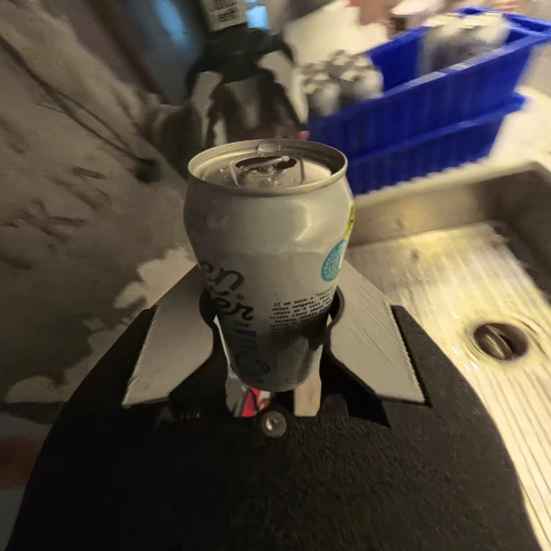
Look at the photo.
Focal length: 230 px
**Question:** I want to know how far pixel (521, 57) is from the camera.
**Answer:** 354 mm.

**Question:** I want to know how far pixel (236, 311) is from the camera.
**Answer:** 86 mm.

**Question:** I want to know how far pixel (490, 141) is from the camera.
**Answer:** 453 mm.

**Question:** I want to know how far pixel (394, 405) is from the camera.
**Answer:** 59 mm.

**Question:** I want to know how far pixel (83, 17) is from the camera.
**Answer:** 1774 mm.

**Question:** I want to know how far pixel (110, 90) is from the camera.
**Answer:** 246 mm.

